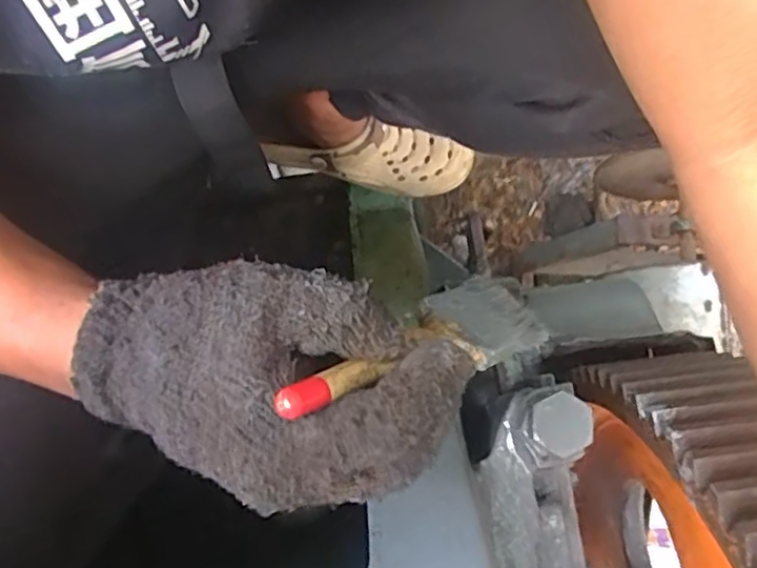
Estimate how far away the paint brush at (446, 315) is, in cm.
30.1
